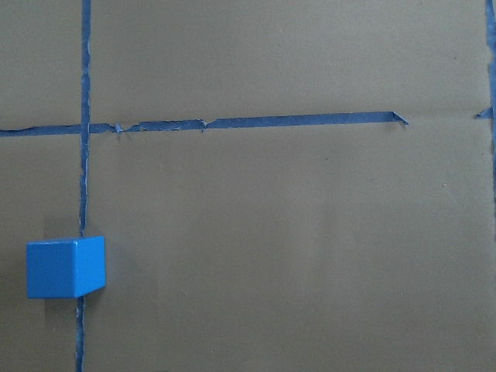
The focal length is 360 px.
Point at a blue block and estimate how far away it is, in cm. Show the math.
Pixel: (64, 267)
Opposite edges: (64, 238), (67, 297)
Size in the image = sqrt((67 - 64)**2 + (297 - 238)**2) = 59 px
Physical size ~ 5.1 cm
Depth = focal length * physical size / size in the image = 360 * 5.1 / 59 = 31.1 cm
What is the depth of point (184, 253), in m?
0.35
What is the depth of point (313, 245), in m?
0.34
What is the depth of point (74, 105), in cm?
37.3
